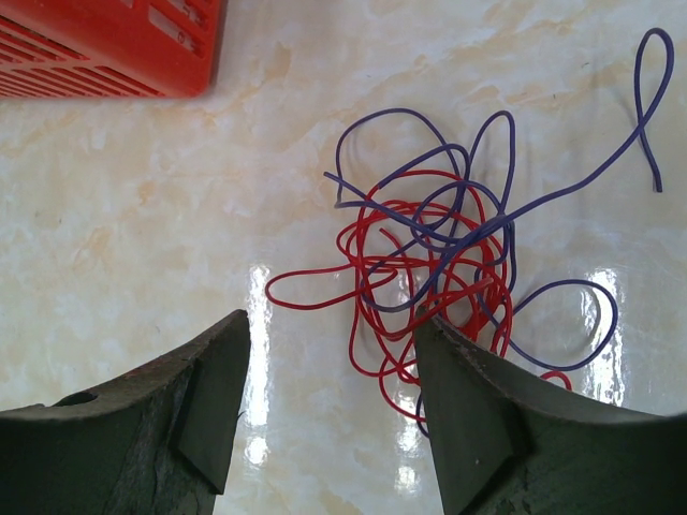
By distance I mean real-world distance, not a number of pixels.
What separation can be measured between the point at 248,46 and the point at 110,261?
15.6cm

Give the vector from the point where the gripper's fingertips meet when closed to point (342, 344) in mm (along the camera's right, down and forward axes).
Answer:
(3, 22, 61)

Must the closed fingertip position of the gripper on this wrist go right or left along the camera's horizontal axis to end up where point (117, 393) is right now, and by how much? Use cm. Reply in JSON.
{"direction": "left", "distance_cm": 3.8}

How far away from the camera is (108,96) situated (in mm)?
248

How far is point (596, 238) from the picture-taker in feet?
0.574

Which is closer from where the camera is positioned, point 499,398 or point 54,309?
point 499,398

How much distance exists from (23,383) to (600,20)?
1.291 ft

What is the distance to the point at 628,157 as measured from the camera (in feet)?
0.565

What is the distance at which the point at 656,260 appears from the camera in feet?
0.549

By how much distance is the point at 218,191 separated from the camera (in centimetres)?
23.9

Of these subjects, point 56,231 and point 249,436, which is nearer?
point 249,436

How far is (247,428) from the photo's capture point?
0.739 feet

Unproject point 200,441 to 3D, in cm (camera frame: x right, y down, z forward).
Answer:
(-3.2, 4.0, 9.3)

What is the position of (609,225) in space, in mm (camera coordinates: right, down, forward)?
(111, -15, 173)

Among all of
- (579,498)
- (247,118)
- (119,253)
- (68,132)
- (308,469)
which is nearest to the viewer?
(579,498)

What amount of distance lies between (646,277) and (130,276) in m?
0.269

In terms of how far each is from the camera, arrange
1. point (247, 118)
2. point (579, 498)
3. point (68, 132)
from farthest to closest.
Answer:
point (68, 132)
point (247, 118)
point (579, 498)

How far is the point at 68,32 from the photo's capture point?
0.158m

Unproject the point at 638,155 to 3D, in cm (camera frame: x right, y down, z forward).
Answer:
(12.1, -4.4, 17.1)

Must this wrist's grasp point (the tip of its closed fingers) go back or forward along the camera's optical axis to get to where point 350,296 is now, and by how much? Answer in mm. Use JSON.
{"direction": "forward", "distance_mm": 59}

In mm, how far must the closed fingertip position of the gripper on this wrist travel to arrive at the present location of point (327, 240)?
73

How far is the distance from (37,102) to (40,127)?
1.9 centimetres

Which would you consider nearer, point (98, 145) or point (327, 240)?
point (327, 240)

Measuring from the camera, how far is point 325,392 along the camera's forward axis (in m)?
0.212

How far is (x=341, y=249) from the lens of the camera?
0.692ft

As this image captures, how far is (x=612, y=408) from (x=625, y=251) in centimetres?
12.8

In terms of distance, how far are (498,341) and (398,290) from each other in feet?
0.164
